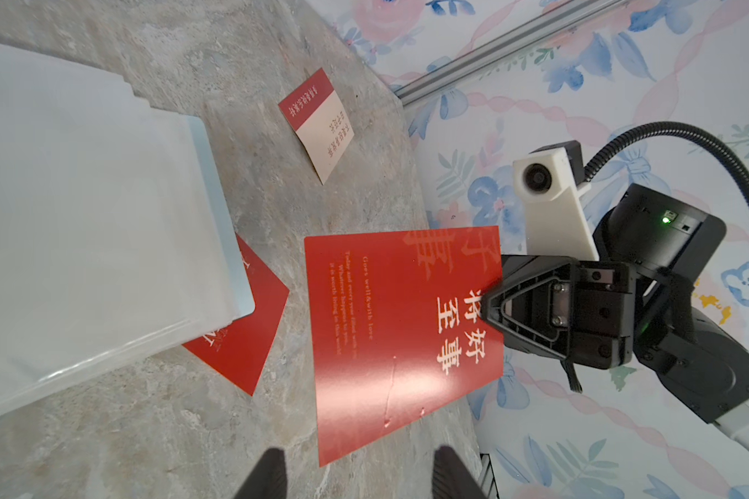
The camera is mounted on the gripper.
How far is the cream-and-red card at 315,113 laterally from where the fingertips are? 54 mm left
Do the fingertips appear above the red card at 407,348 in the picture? no
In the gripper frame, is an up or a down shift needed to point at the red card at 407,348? down
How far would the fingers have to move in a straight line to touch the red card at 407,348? 101 mm
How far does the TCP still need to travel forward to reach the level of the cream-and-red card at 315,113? 398 mm
